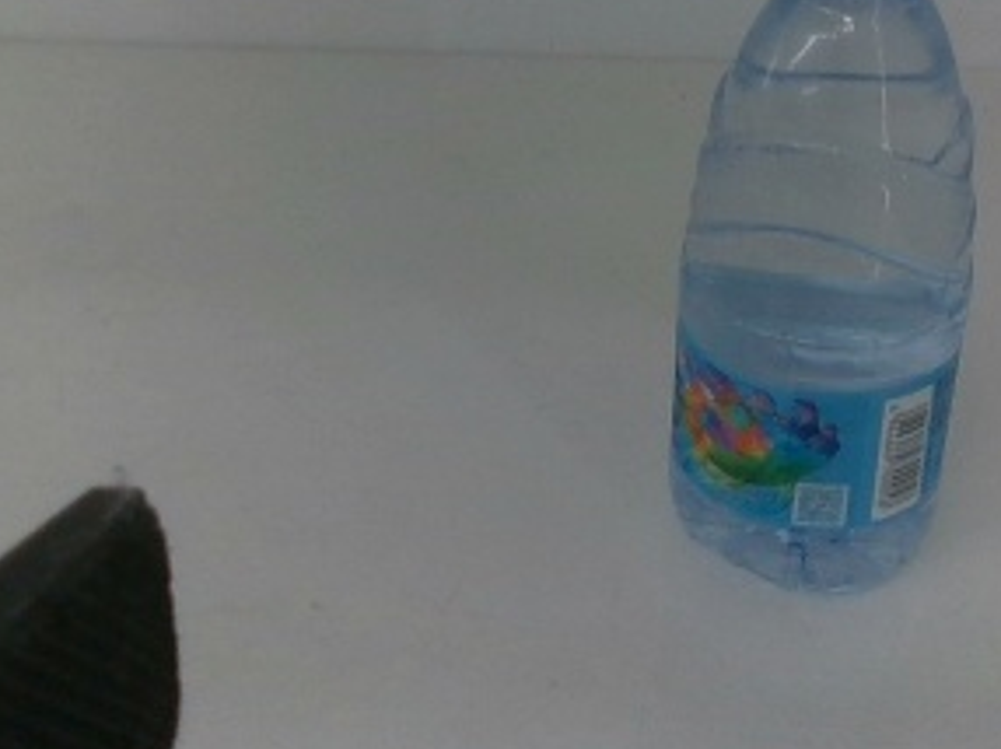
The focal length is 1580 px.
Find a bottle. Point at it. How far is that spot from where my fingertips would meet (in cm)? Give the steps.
Where the fingertips would meet: at (661, 605), depth ≈ 11.9 cm
Bottle: at (827, 239), depth ≈ 33.1 cm
Ahead = object depth - fingertip depth = 33.1 - 11.9 = 21.2 cm
Right of the fingertips ≈ 4.7 cm
Down from the fingertips ≈ -2.0 cm
Total distance = √(ahead² + right² + down²) = √(21.2² + 4.7² + (-2.0)²) = 21.8 cm
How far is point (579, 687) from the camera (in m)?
0.354
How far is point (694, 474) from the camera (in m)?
0.373
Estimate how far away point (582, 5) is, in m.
0.646
